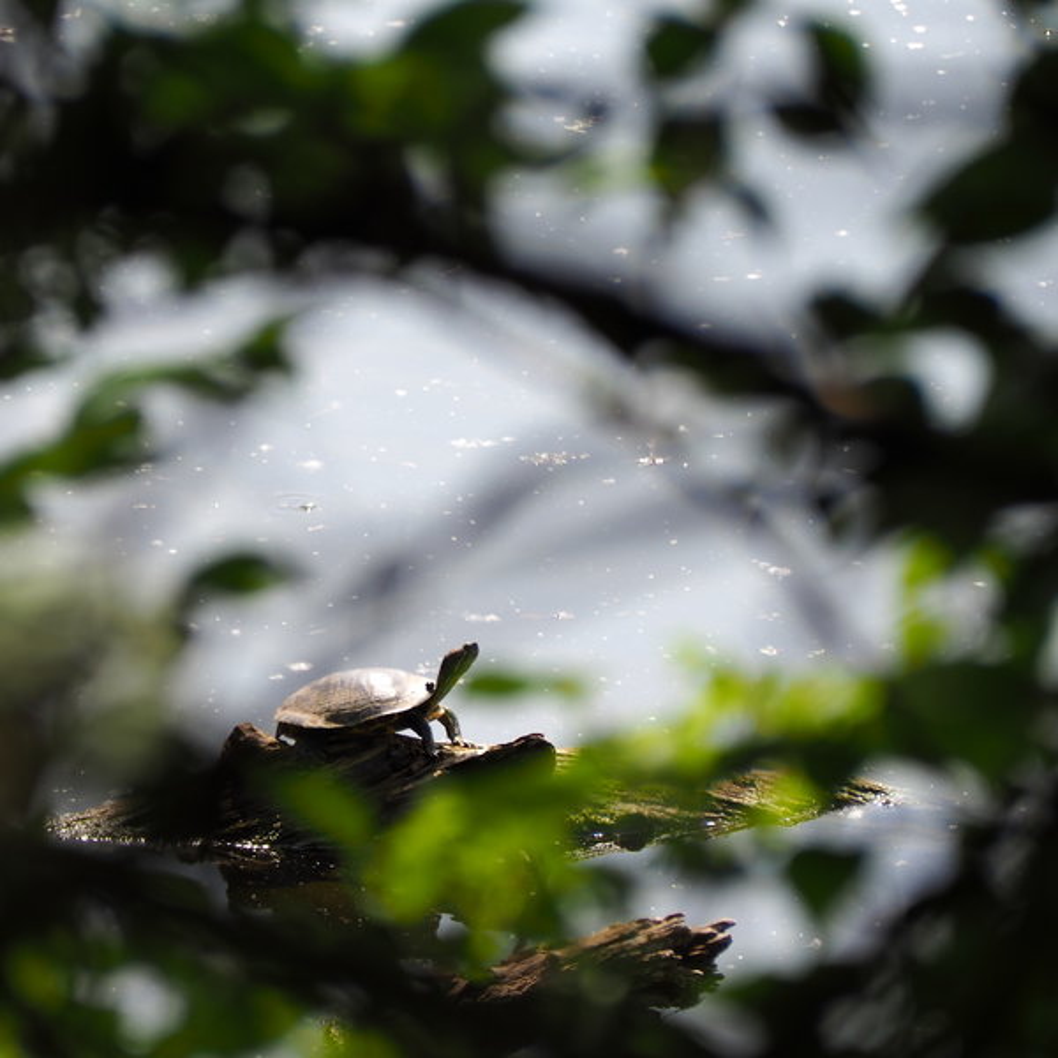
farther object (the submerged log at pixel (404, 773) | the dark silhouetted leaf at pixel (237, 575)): the submerged log
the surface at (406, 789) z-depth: 2.81 metres
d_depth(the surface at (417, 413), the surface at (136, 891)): 2.20 metres
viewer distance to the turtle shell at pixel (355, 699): 2.90 metres
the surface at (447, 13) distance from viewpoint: 1.17 metres
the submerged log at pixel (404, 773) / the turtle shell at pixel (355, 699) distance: 0.12 metres
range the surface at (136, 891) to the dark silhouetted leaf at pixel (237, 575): 0.17 metres
